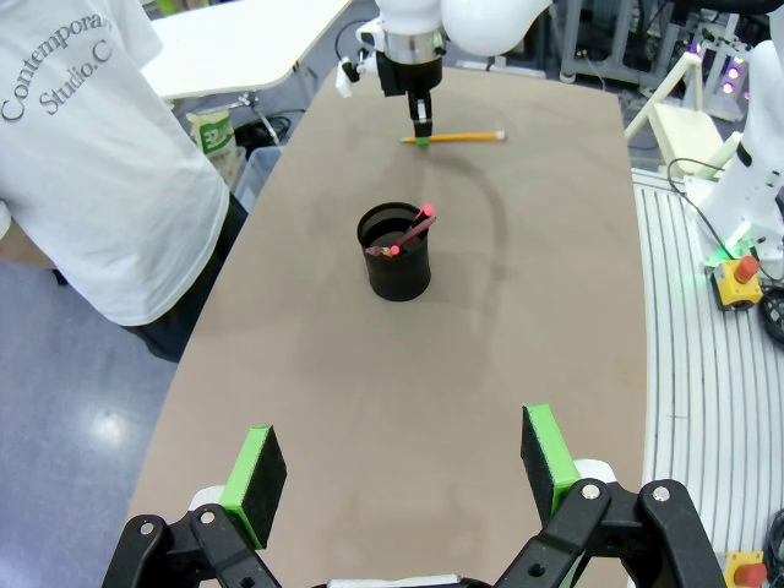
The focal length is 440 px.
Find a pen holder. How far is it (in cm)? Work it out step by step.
Position in the image: (401, 276)
Endpoints: (384, 203), (410, 299)
Span in pixels = √((410 - 384)² + (299 - 203)²) = 99 px
Physical span ≈ 12.4 cm
Depth = focal length · physical span / span in pixels = 440 · 12.4 / 99 = 55.1 cm
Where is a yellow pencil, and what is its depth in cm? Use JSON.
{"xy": [499, 135], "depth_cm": 70.6}
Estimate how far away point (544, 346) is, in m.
0.526
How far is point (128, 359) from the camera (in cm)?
164.8
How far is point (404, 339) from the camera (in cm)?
54.9
